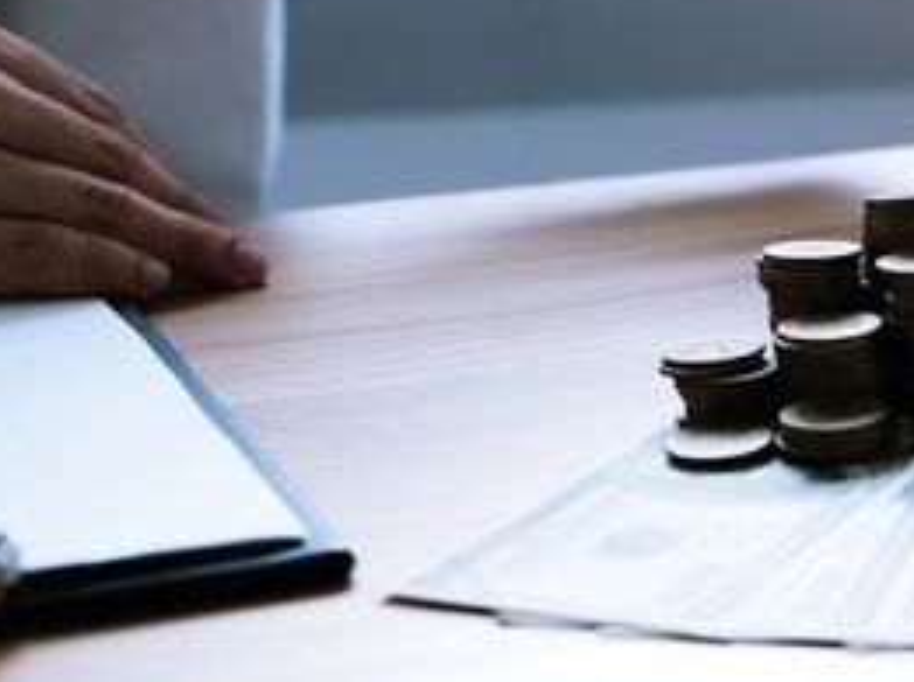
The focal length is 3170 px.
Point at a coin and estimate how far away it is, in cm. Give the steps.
Position in the image: (835, 431)
Endpoints: (779, 431), (891, 428)
Apparent span = √((891 - 779)² + (431 - 428)²) = 112 px
Real span ≈ 2.5 cm
Depth = focal length · real span / apparent span = 3170 · 2.5 / 112 = 70.8 cm
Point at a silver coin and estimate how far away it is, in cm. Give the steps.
Position in the image: (716, 445)
Endpoints: (667, 449), (772, 442)
Apparent span = √((772 - 667)² + (449 - 442)²) = 105 px
Real span ≈ 2.3 cm
Depth = focal length · real span / apparent span = 3170 · 2.3 / 105 = 69.4 cm
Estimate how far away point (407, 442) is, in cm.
72.4
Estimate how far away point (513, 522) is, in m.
0.669
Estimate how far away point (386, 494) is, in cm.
69.0
